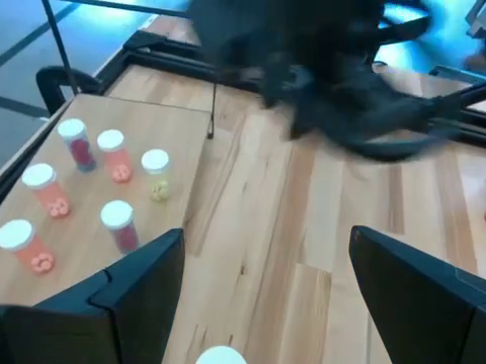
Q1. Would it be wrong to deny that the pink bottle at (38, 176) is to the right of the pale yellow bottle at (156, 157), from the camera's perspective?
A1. No.

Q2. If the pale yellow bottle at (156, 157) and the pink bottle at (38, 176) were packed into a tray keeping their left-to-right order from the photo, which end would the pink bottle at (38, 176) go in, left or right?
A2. Left.

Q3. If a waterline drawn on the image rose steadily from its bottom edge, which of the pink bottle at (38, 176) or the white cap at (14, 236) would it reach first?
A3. The white cap.

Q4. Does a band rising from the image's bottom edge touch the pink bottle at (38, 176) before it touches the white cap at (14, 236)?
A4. No.

